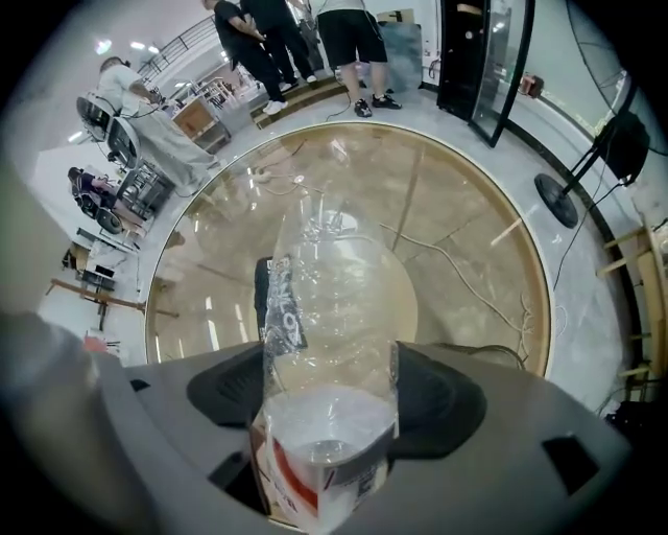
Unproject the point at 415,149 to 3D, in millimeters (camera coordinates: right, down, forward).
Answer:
(134, -178, 200)

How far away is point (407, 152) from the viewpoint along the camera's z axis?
0.210m

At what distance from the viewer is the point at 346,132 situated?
0.705 ft

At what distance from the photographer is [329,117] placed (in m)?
1.282

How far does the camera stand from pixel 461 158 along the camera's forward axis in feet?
0.511

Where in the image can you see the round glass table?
[475,240]

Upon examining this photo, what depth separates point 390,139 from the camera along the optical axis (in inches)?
8.02

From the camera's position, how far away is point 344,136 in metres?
0.222

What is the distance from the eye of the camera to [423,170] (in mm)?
222

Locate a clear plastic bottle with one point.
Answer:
(331, 303)

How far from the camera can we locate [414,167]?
22.6 centimetres

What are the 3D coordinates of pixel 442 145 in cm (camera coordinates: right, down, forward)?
(15.9, -16.7, 16.6)
